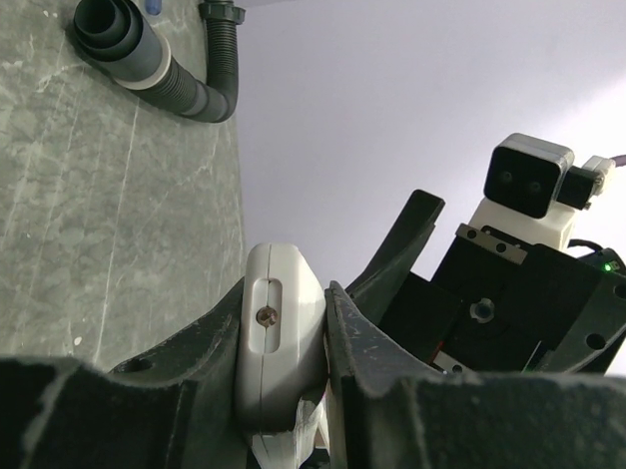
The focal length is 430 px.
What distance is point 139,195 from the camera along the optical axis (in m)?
0.408

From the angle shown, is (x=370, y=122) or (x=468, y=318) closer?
(x=468, y=318)

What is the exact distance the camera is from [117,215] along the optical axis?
36.3 centimetres

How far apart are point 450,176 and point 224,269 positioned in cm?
46.5

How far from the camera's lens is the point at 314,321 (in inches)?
4.16

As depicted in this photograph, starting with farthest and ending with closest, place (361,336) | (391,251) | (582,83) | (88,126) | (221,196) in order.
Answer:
1. (582,83)
2. (221,196)
3. (88,126)
4. (391,251)
5. (361,336)

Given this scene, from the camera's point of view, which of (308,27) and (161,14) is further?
(308,27)

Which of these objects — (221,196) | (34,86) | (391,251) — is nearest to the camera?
(391,251)

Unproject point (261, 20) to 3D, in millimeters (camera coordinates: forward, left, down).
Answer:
(875, 106, -436)

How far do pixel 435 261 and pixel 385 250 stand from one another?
23.60 inches

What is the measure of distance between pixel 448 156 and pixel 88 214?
0.681 m

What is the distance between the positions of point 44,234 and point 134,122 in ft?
0.567

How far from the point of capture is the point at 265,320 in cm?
10.4

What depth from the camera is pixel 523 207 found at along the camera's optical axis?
0.888ft

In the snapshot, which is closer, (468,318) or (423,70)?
(468,318)

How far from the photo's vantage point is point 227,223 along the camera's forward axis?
70.5 cm

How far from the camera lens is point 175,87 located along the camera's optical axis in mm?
406

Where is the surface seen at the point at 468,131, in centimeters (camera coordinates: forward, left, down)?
(83.2, -30.1, -19.9)

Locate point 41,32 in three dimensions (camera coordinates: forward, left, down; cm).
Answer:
(28.8, 18.4, -13.7)

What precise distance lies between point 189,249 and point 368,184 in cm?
42.4

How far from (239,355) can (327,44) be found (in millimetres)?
878

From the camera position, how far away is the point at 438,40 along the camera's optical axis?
33.31 inches

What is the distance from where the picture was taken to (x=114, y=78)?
361mm
